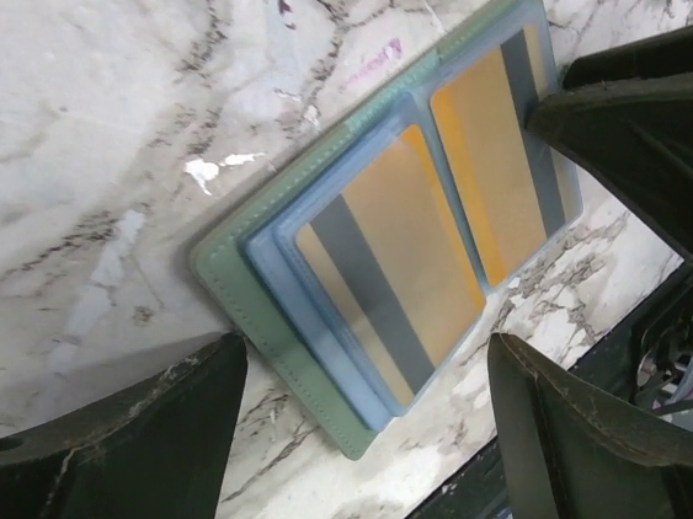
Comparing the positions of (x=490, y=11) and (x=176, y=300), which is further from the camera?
(x=490, y=11)

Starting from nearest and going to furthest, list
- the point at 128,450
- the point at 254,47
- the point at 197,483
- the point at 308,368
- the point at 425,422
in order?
1. the point at 128,450
2. the point at 197,483
3. the point at 254,47
4. the point at 308,368
5. the point at 425,422

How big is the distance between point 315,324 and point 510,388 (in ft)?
0.205

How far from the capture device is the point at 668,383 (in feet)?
1.371

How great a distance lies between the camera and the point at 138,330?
0.136m

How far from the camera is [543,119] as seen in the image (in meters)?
0.187

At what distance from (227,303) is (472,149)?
9.8 centimetres

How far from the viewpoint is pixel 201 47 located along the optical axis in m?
0.127

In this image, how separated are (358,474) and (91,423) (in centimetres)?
14.1

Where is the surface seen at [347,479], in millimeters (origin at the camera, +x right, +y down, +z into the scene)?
(1, 84, 202)

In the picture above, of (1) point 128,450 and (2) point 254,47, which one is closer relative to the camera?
(1) point 128,450

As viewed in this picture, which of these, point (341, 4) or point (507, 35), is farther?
point (507, 35)

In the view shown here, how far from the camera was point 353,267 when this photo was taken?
163mm

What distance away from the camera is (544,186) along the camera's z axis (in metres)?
0.213

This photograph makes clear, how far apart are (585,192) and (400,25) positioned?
5.76 inches

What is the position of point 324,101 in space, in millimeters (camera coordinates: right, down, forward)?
(-6, -44, 152)

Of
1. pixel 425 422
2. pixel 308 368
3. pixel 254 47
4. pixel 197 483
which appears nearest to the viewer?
pixel 197 483

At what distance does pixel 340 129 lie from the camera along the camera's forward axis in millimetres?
154

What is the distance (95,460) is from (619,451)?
0.070 meters

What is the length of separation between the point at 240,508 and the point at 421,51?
15.7 centimetres

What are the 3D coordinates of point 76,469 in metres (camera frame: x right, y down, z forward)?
(-0.034, 0.027, 0.070)

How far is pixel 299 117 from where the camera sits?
5.82 inches

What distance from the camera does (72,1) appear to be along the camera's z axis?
0.110 metres
